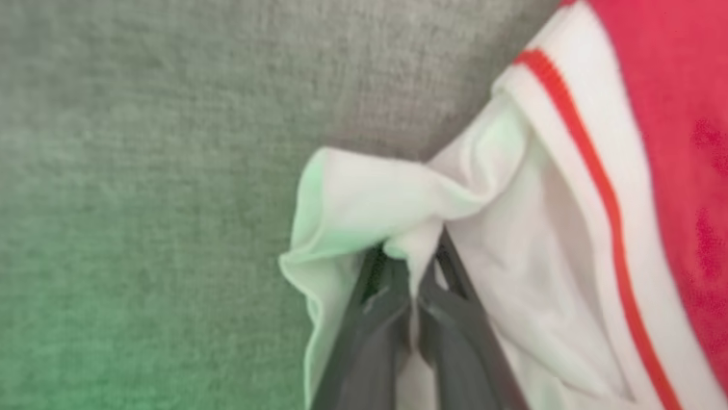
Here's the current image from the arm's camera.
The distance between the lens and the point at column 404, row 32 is 2.9 inches.
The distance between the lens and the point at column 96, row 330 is 3.0 inches.
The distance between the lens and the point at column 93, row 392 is 3.1 inches.
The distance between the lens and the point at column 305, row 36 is 2.8 inches.
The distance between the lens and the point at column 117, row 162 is 2.8 inches.
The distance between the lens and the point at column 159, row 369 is 3.2 inches.
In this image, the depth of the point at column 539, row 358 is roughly 3.7 inches.
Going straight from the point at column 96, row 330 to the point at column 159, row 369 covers 0.4 inches.
